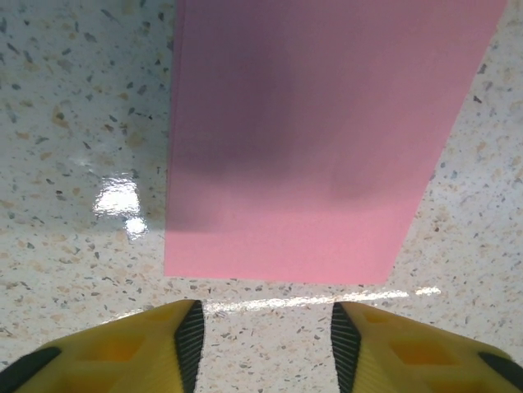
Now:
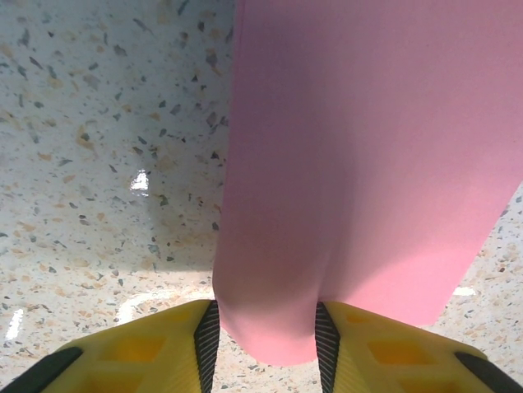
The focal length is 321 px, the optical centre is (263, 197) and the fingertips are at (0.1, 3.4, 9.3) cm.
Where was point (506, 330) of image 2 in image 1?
[447, 286]
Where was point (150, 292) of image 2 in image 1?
[126, 264]
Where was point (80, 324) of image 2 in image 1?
[58, 300]
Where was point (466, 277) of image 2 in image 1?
[408, 237]
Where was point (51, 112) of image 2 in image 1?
[28, 93]
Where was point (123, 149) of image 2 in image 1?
[96, 127]
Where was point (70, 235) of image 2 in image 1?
[47, 210]
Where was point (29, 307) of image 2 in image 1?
[7, 285]
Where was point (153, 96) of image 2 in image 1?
[121, 78]
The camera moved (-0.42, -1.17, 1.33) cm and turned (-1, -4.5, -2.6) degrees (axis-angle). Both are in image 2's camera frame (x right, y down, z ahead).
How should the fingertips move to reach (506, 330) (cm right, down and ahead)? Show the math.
Match in image 1: (447, 286)
Lens distortion: small
With the camera's turn undone = (447, 286) rotated by (1, 4.5, 2.6) degrees = (477, 293)
Disparity in y = 293 - 330 = -37 px
Pixels from centre = 293 - 197 = 96 px
Depth = (focal length * move down - pixels from centre * move ahead) / disparity = (321 * (-1.17) - 96 * 1.33) / (-37) = (-375.57 - 127.68) / (-37) = -503.25 / (-37) = 13.6 cm
Right of the camera: about 10.5 cm
Down from the camera: about 5.7 cm
From the fingertips = (right, down, depth) - fingertips = (10.5, 5.7, 13.6) - (0.1, 3.4, 9.3) = (10.4, 2.3, 4.3) cm
Would the fingertips close on that exact spot? no
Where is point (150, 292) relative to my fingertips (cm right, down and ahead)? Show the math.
Match in image 1: (126, 264)
Lens distortion: small
With the camera's turn undone = (126, 264) rotated by (1, 4.5, 2.6) degrees = (153, 251)
Disparity in y = 251 - 292 = -41 px
Pixels from centre = 251 - 197 = 54 px
Depth = (focal length * move down - pixels from centre * move ahead) / disparity = (321 * (-1.17) - 54 * 1.33) / (-41) = (-375.57 - 71.82) / (-41) = -447.39 / (-41) = 10.9 cm
Right of the camera = (x - centre x) * depth / focal length = (150 - 263) * 10.9 / 321 = -3.8 cm
Down from the camera = (y - centre y) * depth / focal length = (292 - 197) * 10.9 / 321 = 3.2 cm
From the fingertips = (right, down, depth) - fingertips = (-3.8, 3.2, 10.9) - (0.1, 3.4, 9.3) = (-3.9, -0.2, 1.6) cm
Would the fingertips close on that exact spot? maybe
